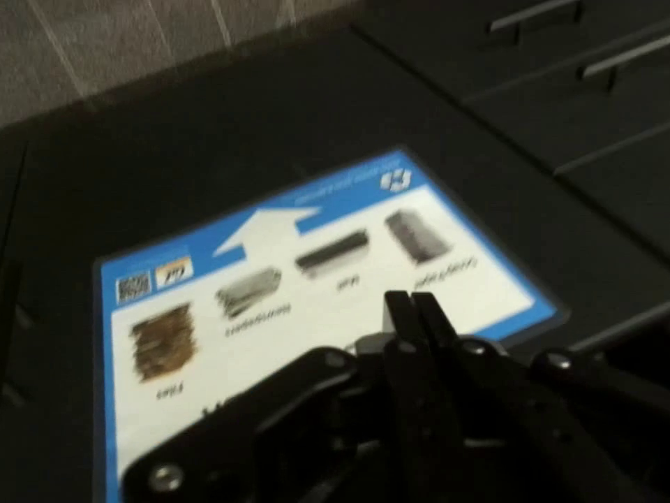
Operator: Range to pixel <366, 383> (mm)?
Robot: 121 millimetres.
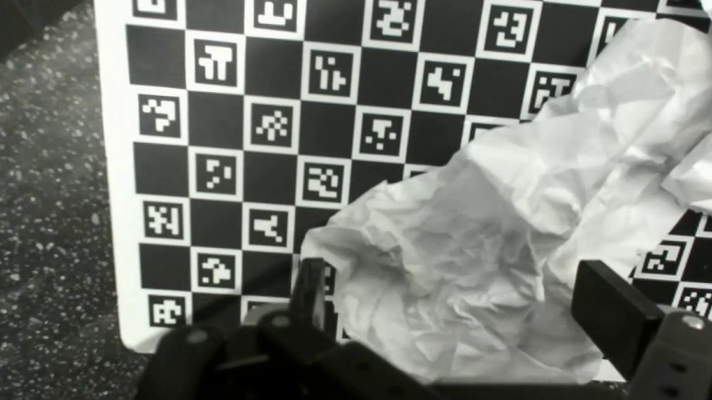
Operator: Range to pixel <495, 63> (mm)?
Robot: 166 millimetres.
